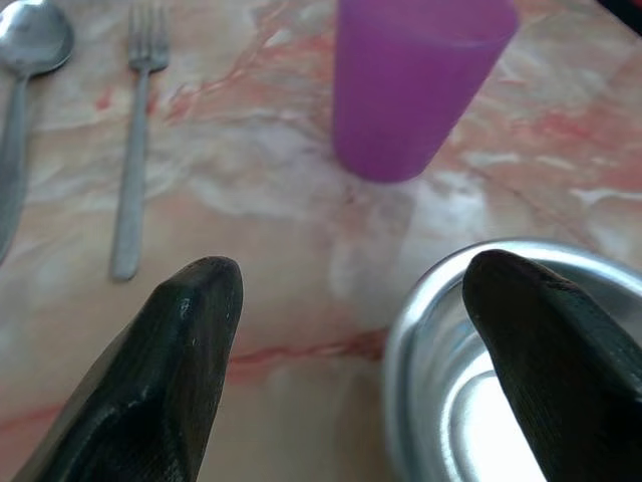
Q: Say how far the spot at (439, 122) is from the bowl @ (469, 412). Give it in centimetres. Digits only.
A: 11.6
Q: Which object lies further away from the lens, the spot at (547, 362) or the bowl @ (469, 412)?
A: bowl @ (469, 412)
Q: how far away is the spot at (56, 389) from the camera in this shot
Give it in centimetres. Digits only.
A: 13.7
